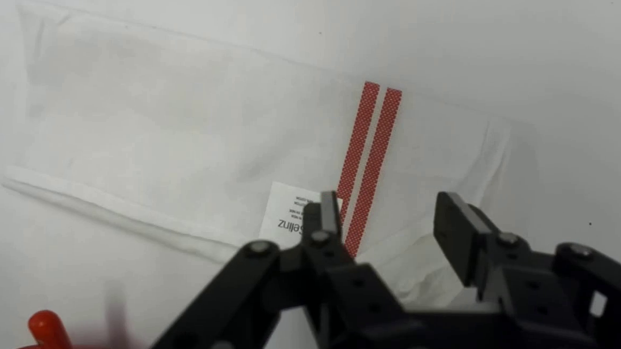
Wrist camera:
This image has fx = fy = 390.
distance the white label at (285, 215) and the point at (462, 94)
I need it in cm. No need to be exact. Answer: approx 15 cm
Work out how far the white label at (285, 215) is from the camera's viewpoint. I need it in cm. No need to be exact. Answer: It's about 28 cm away.
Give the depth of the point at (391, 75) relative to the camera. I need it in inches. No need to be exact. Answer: The depth is 10 in.
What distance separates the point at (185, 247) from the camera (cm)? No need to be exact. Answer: I'd estimate 30 cm.
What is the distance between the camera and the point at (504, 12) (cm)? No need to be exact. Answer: Looks like 24 cm.
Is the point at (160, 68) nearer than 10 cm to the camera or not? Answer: no
